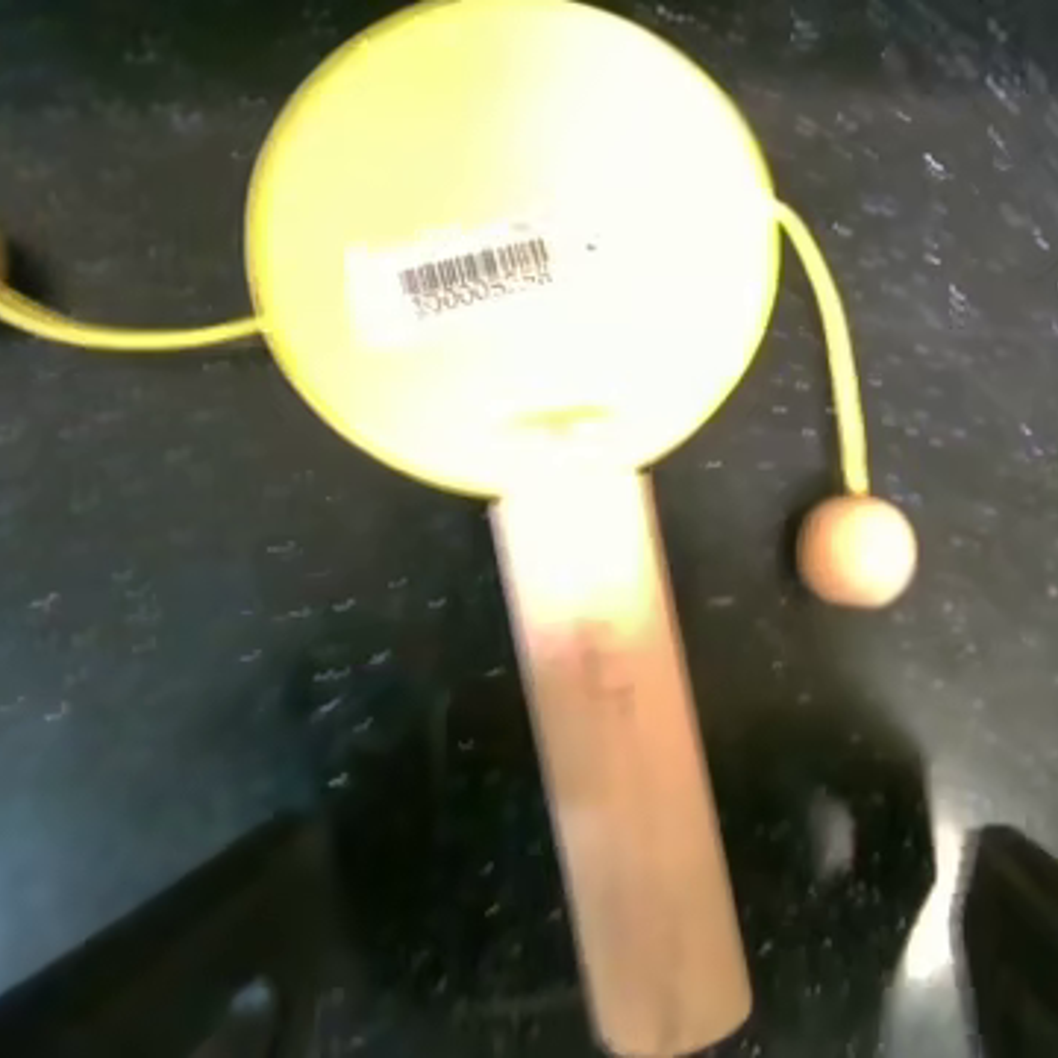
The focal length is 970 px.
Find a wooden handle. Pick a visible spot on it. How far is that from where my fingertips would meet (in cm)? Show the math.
Where the fingertips would meet: at (647, 834), depth: about 9.9 cm
Wooden handle: at (574, 527), depth: about 9.2 cm
Ahead = object depth - fingertip depth = 9.2 - 9.9 = -0.7 cm
Right of the fingertips: about -0.7 cm
Down from the fingertips: about -3.2 cm
Distance = sqrt(ahead^2 + right^2 + down^2) = sqrt((-0.7)^2 + (-0.7)^2 + (-3.2)^2) = 3.3 cm
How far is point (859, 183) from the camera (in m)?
0.11
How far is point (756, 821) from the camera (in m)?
0.10
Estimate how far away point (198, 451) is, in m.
0.10
